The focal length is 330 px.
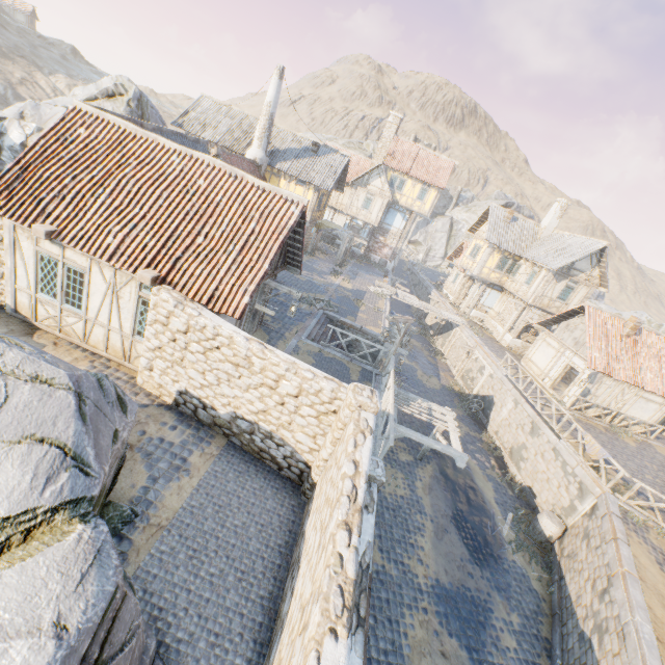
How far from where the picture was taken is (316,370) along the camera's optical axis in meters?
7.68

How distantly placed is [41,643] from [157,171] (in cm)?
1044

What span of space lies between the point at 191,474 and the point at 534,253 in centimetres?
3049

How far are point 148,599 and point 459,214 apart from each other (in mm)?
76656

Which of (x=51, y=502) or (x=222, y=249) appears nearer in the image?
(x=51, y=502)

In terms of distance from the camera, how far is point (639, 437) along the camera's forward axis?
68.1 feet

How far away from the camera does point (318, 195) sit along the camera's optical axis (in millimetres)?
26844

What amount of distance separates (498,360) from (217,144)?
27.2 meters

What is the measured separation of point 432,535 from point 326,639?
36.7 feet

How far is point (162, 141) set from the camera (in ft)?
33.3

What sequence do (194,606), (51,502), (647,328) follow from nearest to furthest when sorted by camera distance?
(51,502) → (194,606) → (647,328)

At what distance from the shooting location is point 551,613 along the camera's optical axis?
11719 millimetres

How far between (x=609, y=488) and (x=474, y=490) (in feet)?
17.2

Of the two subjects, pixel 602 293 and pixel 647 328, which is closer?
pixel 647 328

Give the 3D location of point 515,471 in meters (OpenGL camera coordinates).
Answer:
(9.96, -7.54, -18.06)

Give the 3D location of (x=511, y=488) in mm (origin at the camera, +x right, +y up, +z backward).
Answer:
(9198, -8025, -17062)

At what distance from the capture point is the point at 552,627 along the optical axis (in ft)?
36.8

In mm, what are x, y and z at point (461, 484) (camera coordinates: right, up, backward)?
(6189, -7282, -15906)

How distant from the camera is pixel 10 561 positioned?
11.6ft

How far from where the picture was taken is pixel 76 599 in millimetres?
3432

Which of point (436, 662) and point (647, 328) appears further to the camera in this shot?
point (647, 328)

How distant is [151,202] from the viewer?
937cm

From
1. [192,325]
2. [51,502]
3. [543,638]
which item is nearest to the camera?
[51,502]
